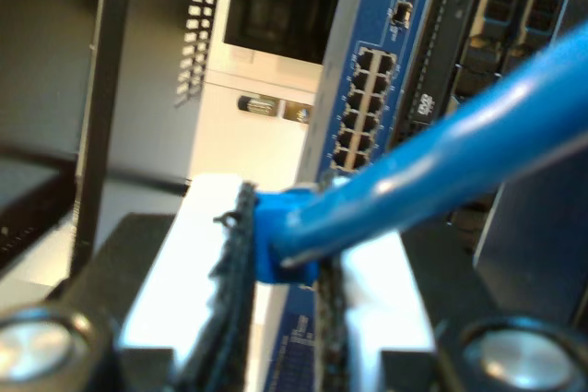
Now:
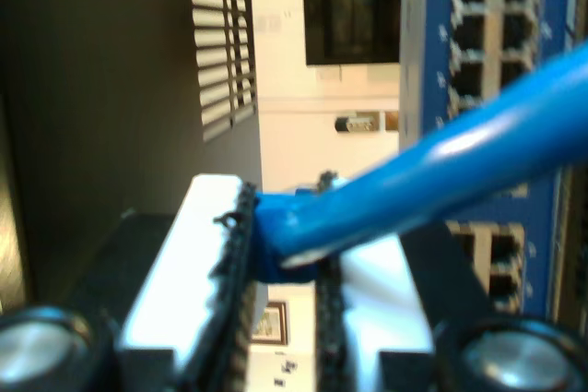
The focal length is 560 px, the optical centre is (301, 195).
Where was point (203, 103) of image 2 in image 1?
[179, 82]
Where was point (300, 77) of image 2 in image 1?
[214, 51]
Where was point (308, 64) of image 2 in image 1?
[225, 41]
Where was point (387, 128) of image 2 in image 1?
[284, 116]
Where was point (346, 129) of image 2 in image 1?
[246, 108]
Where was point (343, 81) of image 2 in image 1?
[253, 64]
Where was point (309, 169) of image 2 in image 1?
[206, 138]
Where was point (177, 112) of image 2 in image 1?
[168, 88]
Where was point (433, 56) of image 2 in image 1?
[339, 107]
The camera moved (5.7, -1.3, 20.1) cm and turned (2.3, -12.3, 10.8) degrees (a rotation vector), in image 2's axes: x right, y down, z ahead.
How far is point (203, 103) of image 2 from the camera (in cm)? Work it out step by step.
Same point in image 1: (179, 82)
Lens distortion: small
With the camera's turn undone = (179, 82) rotated by (-2.3, 12.3, -10.8) degrees = (285, 121)
Disparity in x = 285 - 203 = 82 px
Pixels from centre = 285 - 301 = -16 px
Depth = (focal length * move right - pixels from centre * move ahead) / disparity = (560 * 5.7 - (-16) * 20.1) / 82 = (3192 - (-321.6)) / 82 = 3513.6 / 82 = 42.8 cm
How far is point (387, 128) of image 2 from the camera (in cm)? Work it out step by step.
Same point in image 1: (284, 116)
Lens distortion: small
With the camera's turn undone = (284, 116) rotated by (-2.3, 12.3, -10.8) degrees = (392, 131)
Disparity in x = 392 - 387 = 5 px, too small to triangulate
Depth: about 252.2 cm
